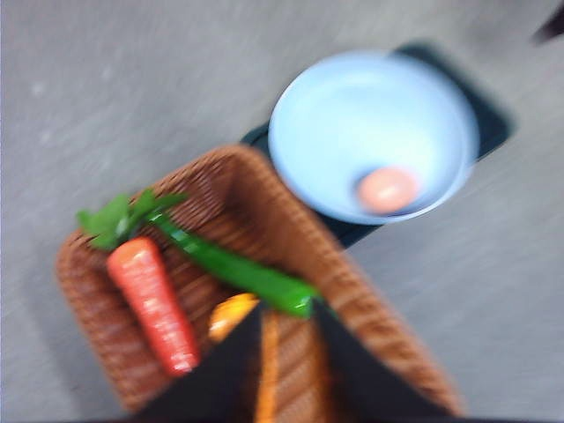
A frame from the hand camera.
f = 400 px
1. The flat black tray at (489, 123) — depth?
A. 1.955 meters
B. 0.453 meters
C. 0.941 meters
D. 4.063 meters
B
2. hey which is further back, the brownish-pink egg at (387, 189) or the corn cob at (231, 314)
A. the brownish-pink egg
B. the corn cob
A
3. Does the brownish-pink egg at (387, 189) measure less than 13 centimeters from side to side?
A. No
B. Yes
B
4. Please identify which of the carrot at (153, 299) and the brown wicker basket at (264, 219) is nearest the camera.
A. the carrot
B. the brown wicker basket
A
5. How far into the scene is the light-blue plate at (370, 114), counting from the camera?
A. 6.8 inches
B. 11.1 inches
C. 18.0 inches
C
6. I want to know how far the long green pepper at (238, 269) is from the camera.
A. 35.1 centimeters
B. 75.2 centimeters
A
